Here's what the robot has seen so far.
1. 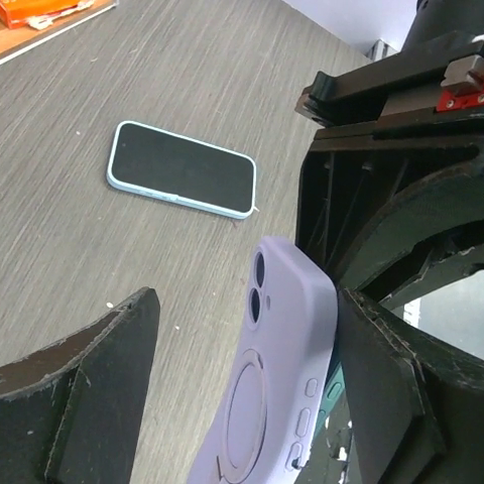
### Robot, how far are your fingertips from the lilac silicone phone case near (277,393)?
3.8 cm away.

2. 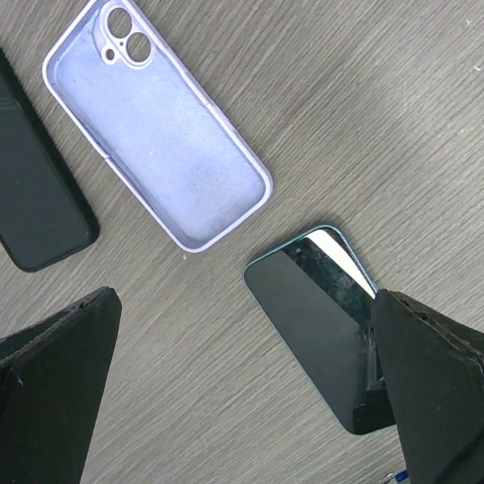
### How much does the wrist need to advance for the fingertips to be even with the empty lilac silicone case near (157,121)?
14.6 cm more.

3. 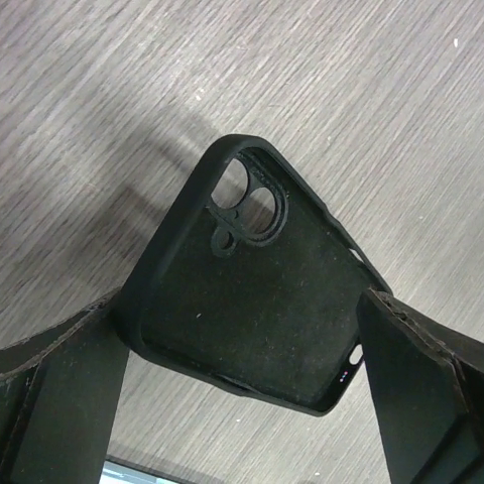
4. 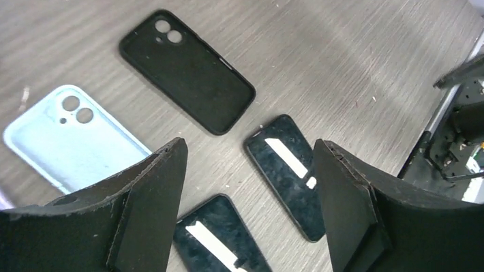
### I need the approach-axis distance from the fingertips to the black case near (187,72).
Approx. 16.6 cm.

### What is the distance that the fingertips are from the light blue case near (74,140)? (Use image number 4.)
It measures 21.8 cm.

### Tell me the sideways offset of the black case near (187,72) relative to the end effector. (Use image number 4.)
About 8.0 cm to the left.

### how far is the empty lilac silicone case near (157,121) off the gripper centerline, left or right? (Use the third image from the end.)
5.9 cm to the left, more or less.

